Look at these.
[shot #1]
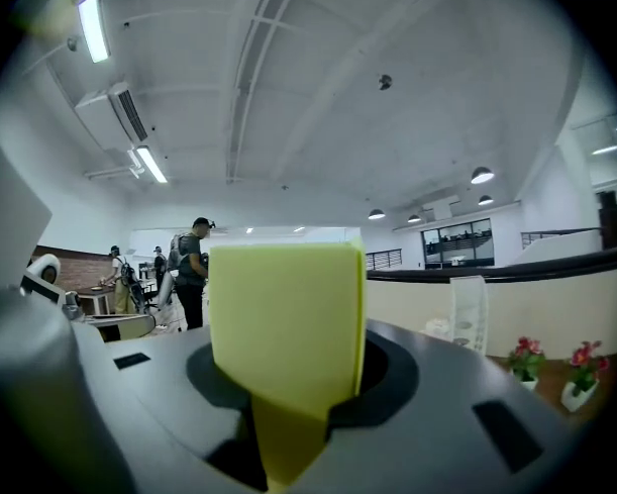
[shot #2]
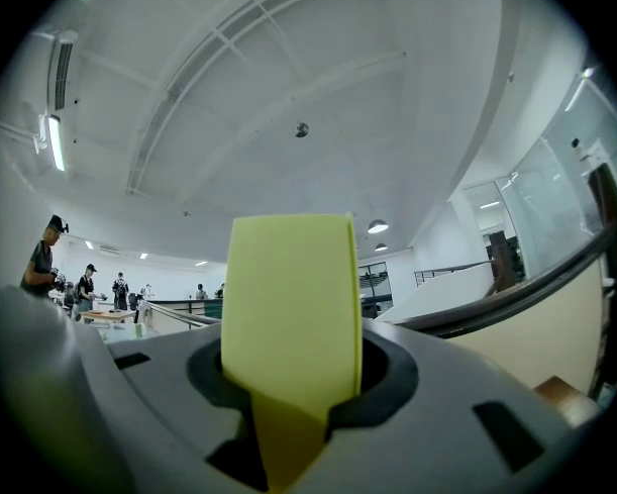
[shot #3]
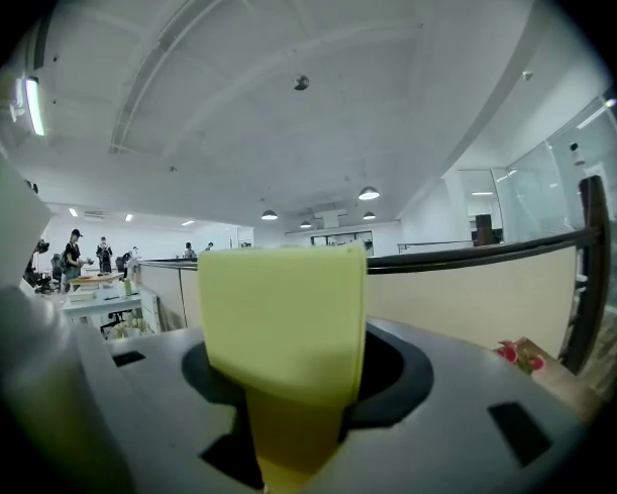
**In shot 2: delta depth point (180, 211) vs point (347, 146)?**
The gap is 80 centimeters.

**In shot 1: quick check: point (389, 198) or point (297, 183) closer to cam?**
Point (297, 183) is the nearer one.

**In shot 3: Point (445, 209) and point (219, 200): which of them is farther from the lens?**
My answer is point (219, 200).

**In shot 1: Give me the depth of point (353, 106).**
That's 191 centimeters.

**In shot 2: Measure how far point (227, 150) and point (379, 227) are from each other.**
It comes to 352 centimeters.

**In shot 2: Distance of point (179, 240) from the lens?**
Close to 327 centimeters.

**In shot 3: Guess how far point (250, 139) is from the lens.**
Maybe 267 centimeters.

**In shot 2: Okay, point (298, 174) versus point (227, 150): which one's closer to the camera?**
Point (227, 150) is closest.

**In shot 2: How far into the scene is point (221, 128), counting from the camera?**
Its depth is about 177 centimeters.

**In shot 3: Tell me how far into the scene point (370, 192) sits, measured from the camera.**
Point (370, 192) sits about 329 centimeters away.

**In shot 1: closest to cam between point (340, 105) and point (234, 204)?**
Point (340, 105), I think.

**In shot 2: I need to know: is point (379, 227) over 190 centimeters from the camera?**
yes

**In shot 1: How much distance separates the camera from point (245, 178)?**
368 centimeters or so.

